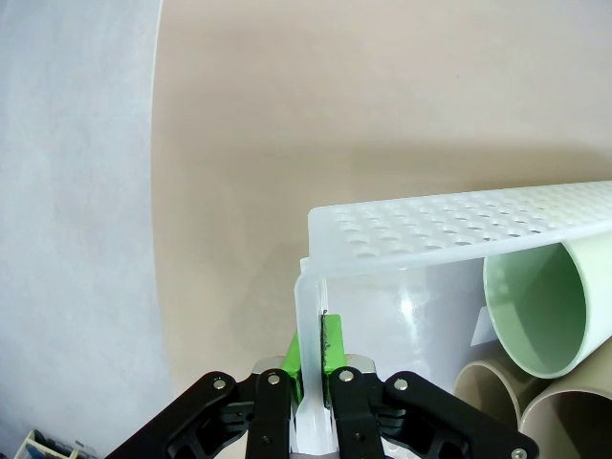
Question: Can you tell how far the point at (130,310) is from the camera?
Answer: 128.0 centimeters

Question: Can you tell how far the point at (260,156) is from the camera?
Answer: 19.0 centimeters

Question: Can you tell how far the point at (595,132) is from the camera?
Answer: 17.2 centimeters

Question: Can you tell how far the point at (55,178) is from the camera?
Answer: 106.8 centimeters

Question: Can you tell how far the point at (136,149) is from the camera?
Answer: 103.2 centimeters

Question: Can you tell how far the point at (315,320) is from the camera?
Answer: 11.5 centimeters

